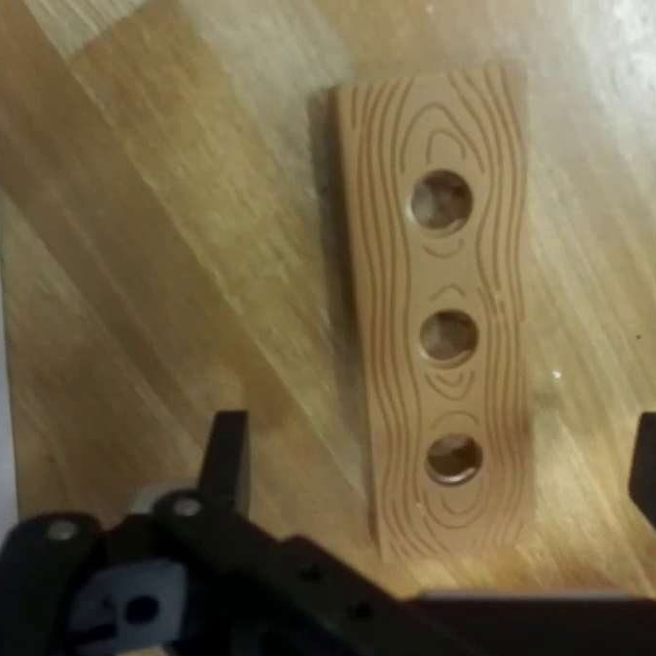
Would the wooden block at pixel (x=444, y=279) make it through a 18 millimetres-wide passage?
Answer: no
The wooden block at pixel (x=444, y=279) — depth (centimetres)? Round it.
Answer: Close to 15 centimetres.
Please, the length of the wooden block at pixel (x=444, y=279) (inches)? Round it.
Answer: Around 4 inches, longest side.
